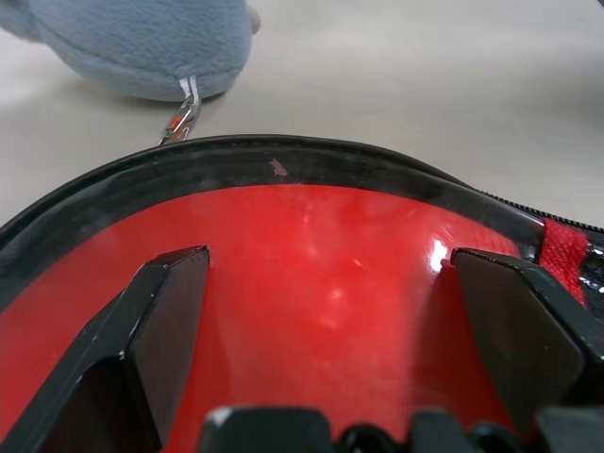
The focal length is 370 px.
Relative to the camera, the surface at (166,153) sits at a depth of 123 mm.
The z-distance from the camera to the surface at (125,225) is 115 mm.
In the depth comparison of the glossy red case at pixel (330,301) and the surface at (127,293), the closer one is the surface at (127,293).
When the surface at (212,231) and the surface at (357,369) are compared by camera distance, the farther is the surface at (212,231).
